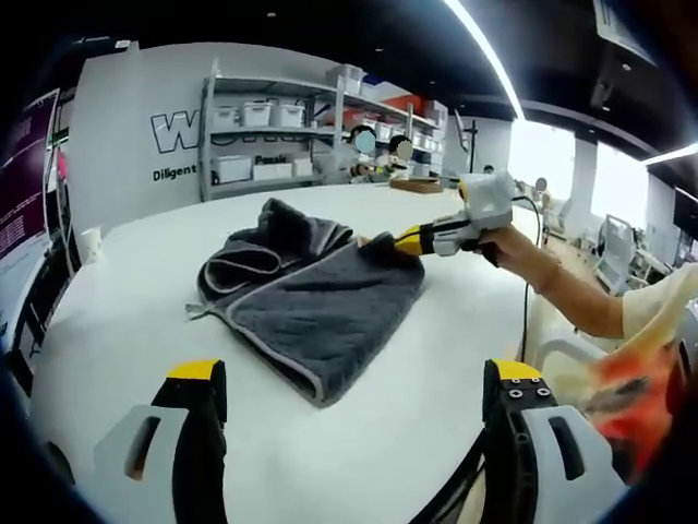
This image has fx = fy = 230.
Between pixel (x=326, y=195) and pixel (x=440, y=80), how much farther out is the latter? 209.0cm.
Please tell me the depth of pixel (x=387, y=308) as seen from the camera. 26.0cm.
What distance separates pixel (x=259, y=235) from pixel (x=326, y=195)? 74.3cm.
Need depth of pixel (x=212, y=246) from the camera. 44.2cm.
What distance is pixel (x=424, y=134) from the camera at? 382.4cm.
What depth does the camera see pixel (x=259, y=235) at? 33.3cm.
Depth reading at pixel (x=442, y=155)? 449.0cm.
Estimate the real-world distance between pixel (x=424, y=134) and pixel (x=442, y=155). 90.0cm.
